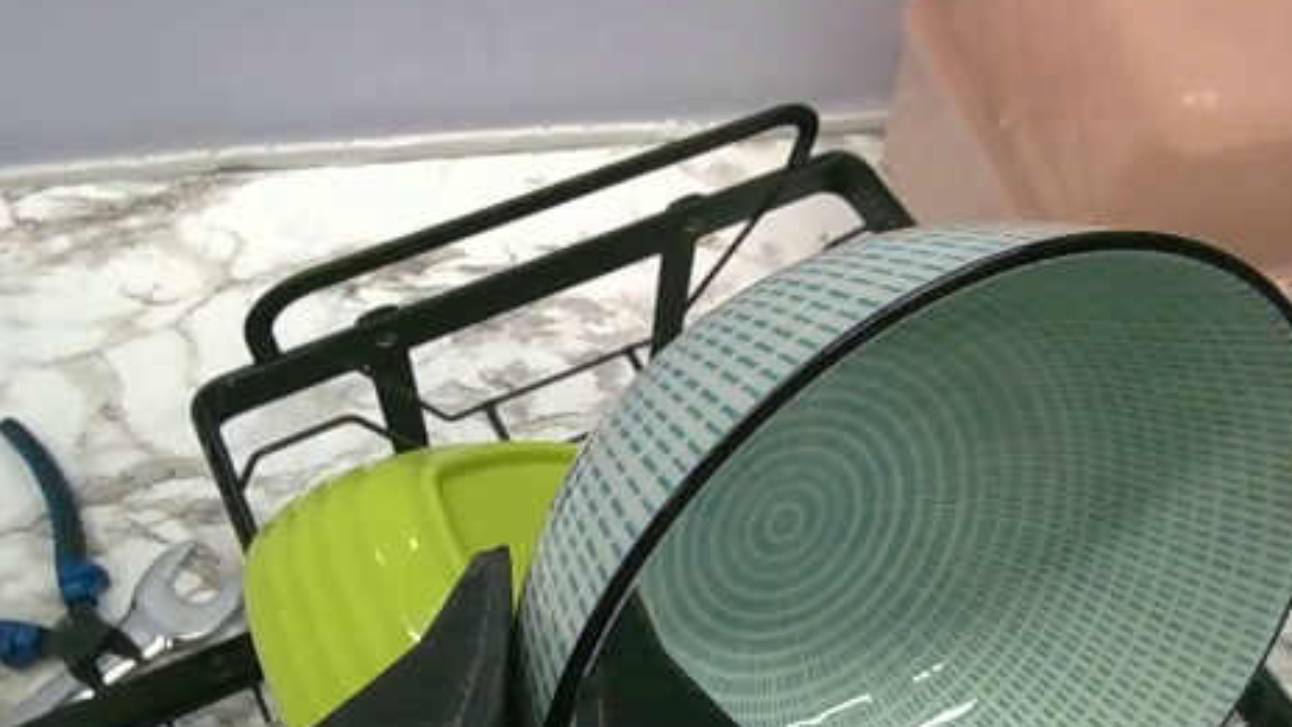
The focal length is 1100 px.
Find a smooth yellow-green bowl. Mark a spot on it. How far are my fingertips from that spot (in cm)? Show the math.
Where the fingertips would meet: at (558, 583), depth ≈ 14.9 cm
Smooth yellow-green bowl: at (366, 555), depth ≈ 22.2 cm
Ahead = object depth - fingertip depth = 22.2 - 14.9 = 7.3 cm
Right of the fingertips ≈ -4.3 cm
Down from the fingertips ≈ 0.4 cm
Distance = √(ahead² + right² + down²) = √(7.3² + (-4.3)² + 0.4²) = 8.5 cm
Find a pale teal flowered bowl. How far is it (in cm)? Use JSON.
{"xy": [962, 502], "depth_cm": 17.0}
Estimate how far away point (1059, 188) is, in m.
0.478
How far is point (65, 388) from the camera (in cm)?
55.5
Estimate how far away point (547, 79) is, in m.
0.640
